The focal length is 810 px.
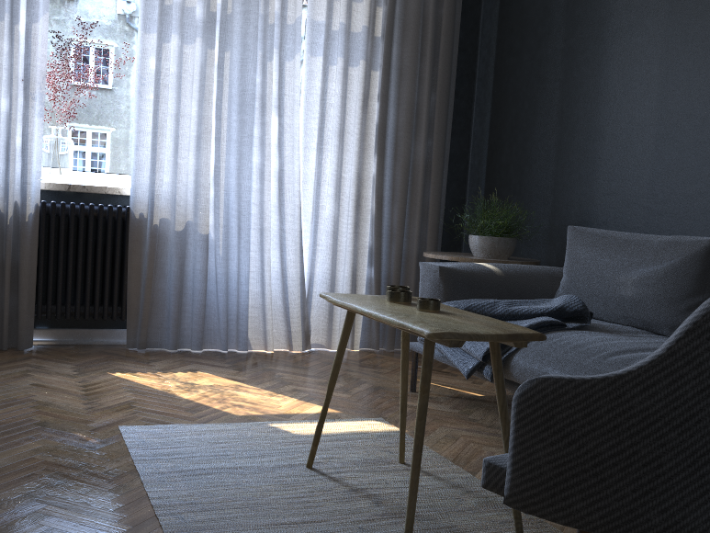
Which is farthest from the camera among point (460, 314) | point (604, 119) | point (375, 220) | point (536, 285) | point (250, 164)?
point (375, 220)

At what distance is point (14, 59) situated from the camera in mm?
3812

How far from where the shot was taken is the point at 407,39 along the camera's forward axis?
464 cm

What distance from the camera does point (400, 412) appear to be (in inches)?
101

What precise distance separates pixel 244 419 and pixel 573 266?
1543 millimetres

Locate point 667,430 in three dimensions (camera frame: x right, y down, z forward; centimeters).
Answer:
(44, 23, 116)

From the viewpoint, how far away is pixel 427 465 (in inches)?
103

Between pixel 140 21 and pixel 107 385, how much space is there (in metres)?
1.87

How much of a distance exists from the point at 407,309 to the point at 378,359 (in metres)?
2.27

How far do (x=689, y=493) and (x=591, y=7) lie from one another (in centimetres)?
339

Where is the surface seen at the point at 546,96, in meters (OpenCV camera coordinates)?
(1.02, -0.90, 4.38)

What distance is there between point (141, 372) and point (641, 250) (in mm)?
2205

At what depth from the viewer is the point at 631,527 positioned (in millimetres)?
1183

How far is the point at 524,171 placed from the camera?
4.54 meters

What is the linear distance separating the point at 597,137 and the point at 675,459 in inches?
120

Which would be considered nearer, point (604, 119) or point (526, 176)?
point (604, 119)

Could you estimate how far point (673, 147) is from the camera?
3538 millimetres

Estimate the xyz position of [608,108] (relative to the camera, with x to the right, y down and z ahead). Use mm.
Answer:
(1208, -751, 3931)

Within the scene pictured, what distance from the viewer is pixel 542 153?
14.4 feet

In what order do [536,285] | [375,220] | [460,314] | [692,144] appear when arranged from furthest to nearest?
[375,220] > [536,285] > [692,144] > [460,314]

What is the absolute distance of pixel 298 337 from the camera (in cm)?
447

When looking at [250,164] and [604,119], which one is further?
[250,164]

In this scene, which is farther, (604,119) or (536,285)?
(604,119)
